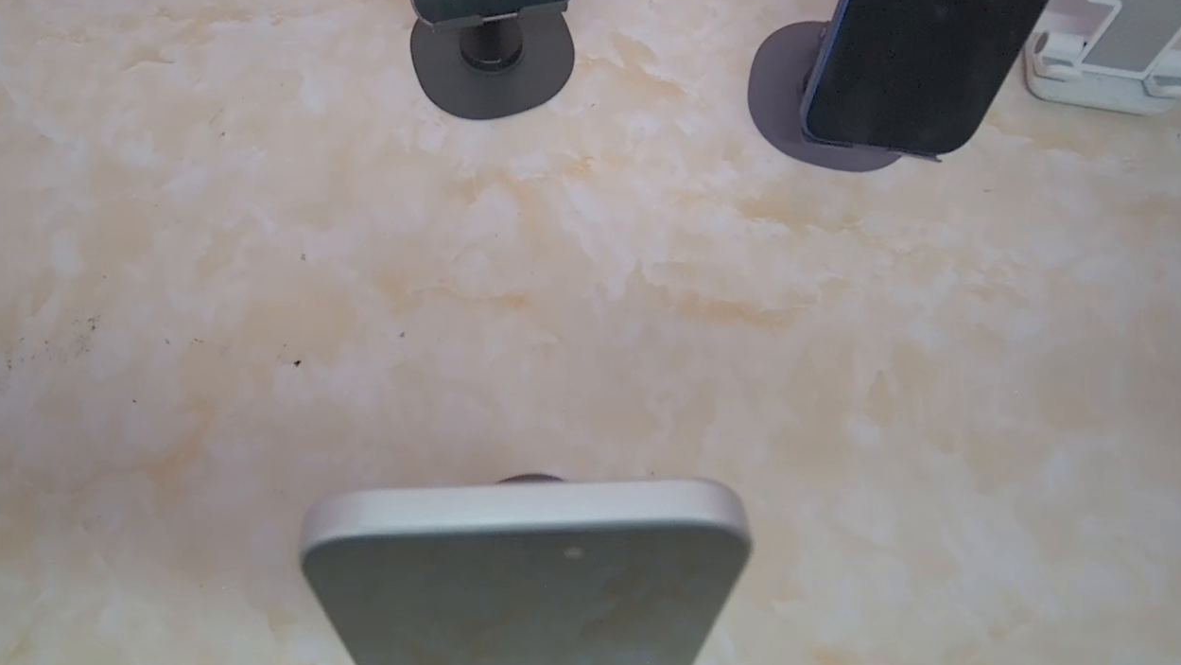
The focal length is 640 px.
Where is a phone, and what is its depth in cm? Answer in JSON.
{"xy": [522, 628], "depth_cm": 11.9}
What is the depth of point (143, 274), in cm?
29.4
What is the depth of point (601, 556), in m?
0.099
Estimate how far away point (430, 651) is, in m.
0.126
